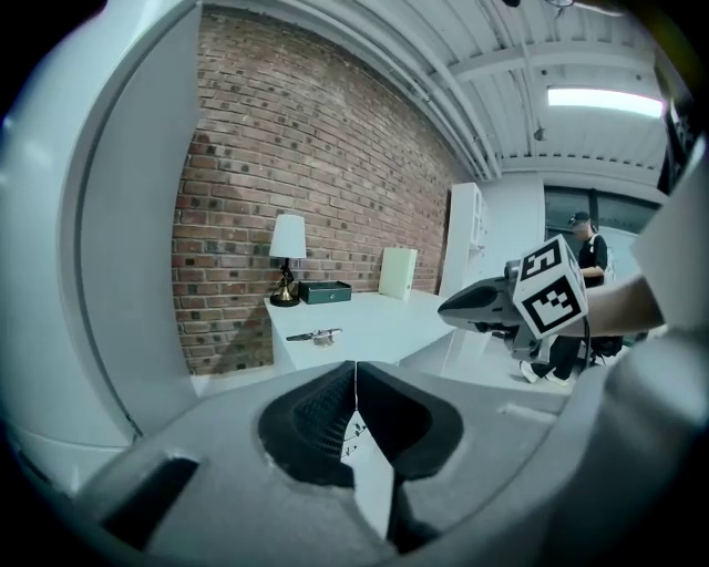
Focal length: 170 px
Between the spot at pixel (310,144) and the spot at pixel (458,142), the lens is nearest to the spot at pixel (310,144).
Relative to the camera, the spot at pixel (363,311) sits at a depth of 75.1cm.
In this image, the depth of the spot at pixel (466,200) is roughly 151.9cm.
The spot at pixel (418,197) lies at roughly 133.9cm from the camera.
Measured from the camera, the spot at pixel (339,246) is 95.1cm away.
In camera coordinates, the spot at pixel (224,245) has a depth of 59.6cm.
Measured in 3D, the distance from the spot at pixel (363,311) to the spot at pixel (458,142) is 240.7cm.
